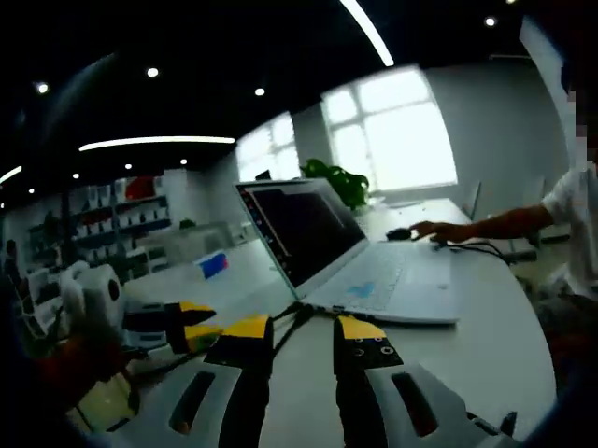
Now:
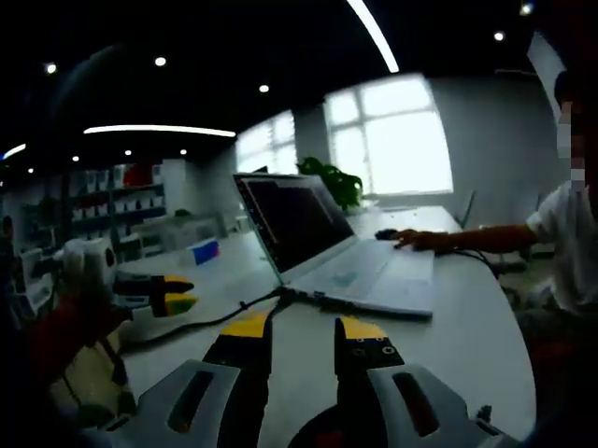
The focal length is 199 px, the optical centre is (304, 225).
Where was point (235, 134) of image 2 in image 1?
[235, 140]
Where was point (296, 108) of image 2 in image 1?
[294, 109]
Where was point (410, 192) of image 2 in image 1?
[415, 186]
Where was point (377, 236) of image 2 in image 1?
[389, 237]
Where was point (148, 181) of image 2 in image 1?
[150, 193]
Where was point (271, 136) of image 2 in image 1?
[271, 139]
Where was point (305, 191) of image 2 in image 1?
[312, 196]
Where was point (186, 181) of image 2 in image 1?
[189, 191]
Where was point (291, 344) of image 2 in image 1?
[313, 366]
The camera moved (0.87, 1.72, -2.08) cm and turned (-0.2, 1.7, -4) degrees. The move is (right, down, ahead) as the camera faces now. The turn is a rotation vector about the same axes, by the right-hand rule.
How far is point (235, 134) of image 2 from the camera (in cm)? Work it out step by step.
Match in image 1: (235, 140)
Lens distortion: too large to triangulate
Depth: about 425.8 cm
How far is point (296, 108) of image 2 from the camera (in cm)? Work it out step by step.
Match in image 1: (294, 109)
Lens distortion: too large to triangulate
Depth: about 319.1 cm
